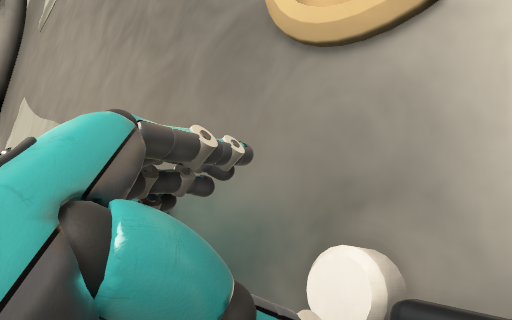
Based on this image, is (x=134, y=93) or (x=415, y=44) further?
(x=134, y=93)

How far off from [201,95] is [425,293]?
178 mm

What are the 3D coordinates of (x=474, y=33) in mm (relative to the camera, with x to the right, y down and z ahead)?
(75, -43, 120)

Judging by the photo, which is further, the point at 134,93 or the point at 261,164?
the point at 134,93

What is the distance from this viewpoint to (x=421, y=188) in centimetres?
11.9

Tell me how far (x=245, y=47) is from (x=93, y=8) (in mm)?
416

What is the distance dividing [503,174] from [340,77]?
0.08 m

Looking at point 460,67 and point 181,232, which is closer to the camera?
point 181,232

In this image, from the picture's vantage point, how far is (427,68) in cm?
12.9

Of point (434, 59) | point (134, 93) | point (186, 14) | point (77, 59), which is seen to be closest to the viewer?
point (434, 59)

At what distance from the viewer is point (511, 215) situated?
10.0 centimetres

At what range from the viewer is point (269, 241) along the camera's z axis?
0.16m

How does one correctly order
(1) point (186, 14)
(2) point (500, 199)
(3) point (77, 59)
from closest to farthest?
(2) point (500, 199), (1) point (186, 14), (3) point (77, 59)

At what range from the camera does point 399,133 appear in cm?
13.0

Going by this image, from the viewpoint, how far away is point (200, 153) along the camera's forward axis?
0.360 ft

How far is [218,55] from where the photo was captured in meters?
0.23

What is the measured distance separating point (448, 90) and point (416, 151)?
2.3cm

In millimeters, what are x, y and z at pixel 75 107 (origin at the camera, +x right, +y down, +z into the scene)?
(-233, -68, 454)

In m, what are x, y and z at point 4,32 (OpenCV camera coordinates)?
(-0.691, -0.350, 0.966)

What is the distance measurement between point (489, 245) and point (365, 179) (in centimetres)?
4.5

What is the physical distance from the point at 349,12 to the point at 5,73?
1119 millimetres

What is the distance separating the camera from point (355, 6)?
5.91 inches

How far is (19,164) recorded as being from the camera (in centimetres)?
5.7
